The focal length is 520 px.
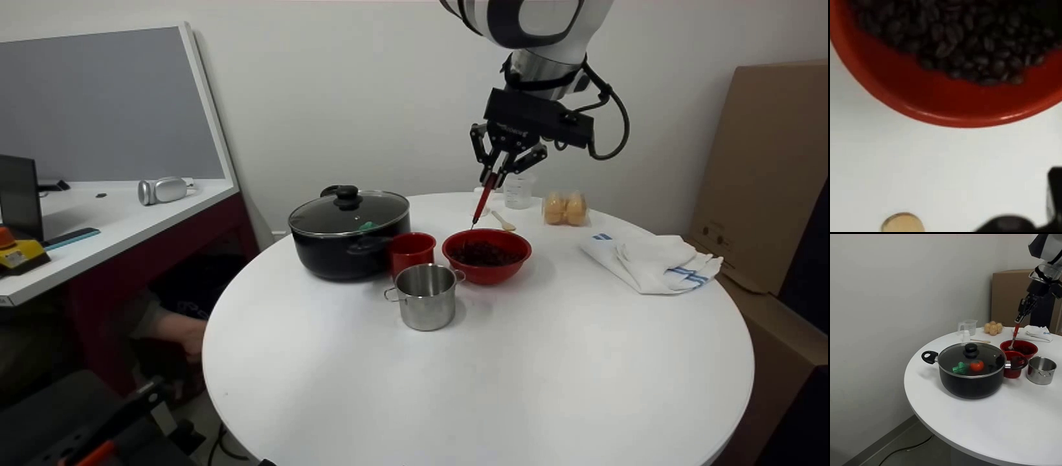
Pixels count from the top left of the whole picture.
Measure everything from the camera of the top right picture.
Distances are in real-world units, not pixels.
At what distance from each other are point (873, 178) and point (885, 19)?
0.452ft

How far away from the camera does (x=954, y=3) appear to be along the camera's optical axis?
26.5 cm

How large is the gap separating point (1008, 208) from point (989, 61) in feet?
0.54

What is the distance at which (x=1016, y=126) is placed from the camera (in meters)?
0.36

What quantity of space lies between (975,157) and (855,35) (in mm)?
154

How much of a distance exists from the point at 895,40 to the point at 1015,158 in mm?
154

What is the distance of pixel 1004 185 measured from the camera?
394 millimetres

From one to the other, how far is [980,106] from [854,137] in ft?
0.32

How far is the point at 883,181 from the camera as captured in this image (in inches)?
14.31

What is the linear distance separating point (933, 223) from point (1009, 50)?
170mm

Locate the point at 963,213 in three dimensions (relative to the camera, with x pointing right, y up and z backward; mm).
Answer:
(14, -75, -401)

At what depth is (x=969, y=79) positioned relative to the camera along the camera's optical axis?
0.944 ft

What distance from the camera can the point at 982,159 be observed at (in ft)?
1.22

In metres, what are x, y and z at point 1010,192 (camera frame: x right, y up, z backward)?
(0.050, -0.060, -0.400)

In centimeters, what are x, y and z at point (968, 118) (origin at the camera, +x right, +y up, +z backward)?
(1.2, -0.1, -27.1)

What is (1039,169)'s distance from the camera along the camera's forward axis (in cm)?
39.3

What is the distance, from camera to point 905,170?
0.36 metres

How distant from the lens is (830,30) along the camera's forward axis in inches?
9.18
